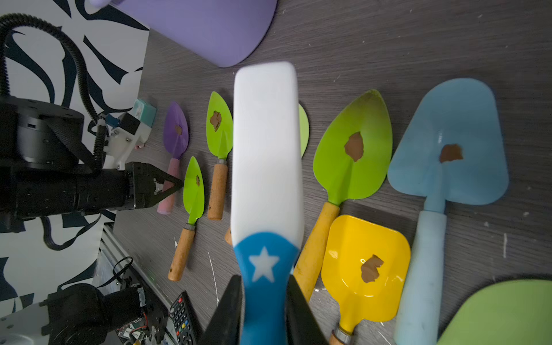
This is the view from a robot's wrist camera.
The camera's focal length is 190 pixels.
What's the depth to the surface at [200, 235] in cm? Roughly is fine. It's 34cm away.
Tell me the distance from the viewpoint to the white brush at [266, 143]. Measure in cm. Roughly is fine. Somewhere near 8cm.
Quick one: the surface at [268, 298] or the surface at [473, 319], which is farther out from the camera? Probably the surface at [473, 319].
If I'm looking through this camera, how far away is the surface at [166, 56] in cm? Roughly is fine. 47cm from the camera.
How far would I have to move to get from the white brush at [266, 143] to the surface at [337, 66] in a straight line in cm? Roughly is fine. That's roughly 20cm.
